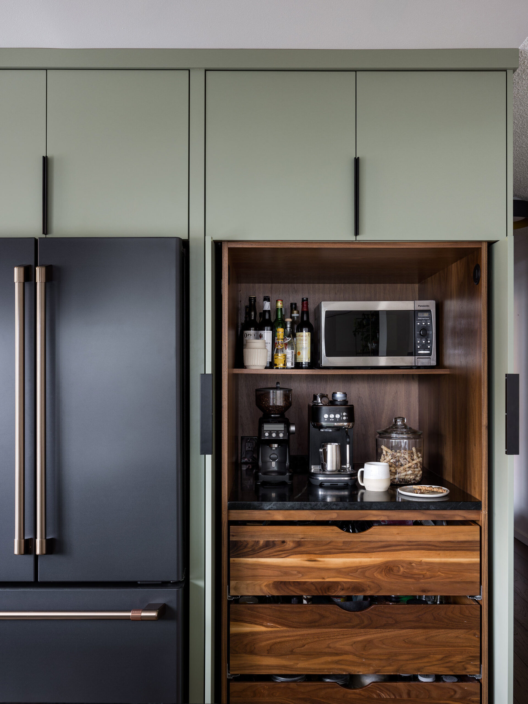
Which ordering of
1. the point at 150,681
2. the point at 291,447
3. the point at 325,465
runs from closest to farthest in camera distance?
the point at 150,681 < the point at 325,465 < the point at 291,447

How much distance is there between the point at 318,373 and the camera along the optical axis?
6.31ft

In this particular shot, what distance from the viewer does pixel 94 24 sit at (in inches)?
62.1

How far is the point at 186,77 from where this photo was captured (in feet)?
5.59

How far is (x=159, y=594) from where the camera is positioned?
159 centimetres

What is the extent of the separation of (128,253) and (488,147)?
129 cm

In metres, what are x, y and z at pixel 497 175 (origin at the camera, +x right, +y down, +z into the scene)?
(0.81, -0.62, 1.70)

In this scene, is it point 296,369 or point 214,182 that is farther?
point 296,369

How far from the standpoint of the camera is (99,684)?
154cm

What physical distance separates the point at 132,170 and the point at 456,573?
1785 millimetres

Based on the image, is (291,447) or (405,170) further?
(291,447)

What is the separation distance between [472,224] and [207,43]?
43.4 inches

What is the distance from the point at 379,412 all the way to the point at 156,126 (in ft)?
5.11

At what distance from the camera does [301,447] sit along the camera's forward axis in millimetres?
2328

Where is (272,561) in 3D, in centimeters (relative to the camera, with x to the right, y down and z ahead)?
(3, 72, 168)

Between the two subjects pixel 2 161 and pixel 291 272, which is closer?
pixel 2 161

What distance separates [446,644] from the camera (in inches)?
65.2

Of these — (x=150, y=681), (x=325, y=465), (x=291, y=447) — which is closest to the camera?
(x=150, y=681)

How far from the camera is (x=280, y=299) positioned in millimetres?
2328

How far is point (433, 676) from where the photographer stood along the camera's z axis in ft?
5.63

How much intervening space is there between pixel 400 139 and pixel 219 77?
667 millimetres

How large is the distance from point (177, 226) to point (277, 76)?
24.9 inches

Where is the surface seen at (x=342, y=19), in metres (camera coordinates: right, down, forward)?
(0.25, -1.05, 1.54)
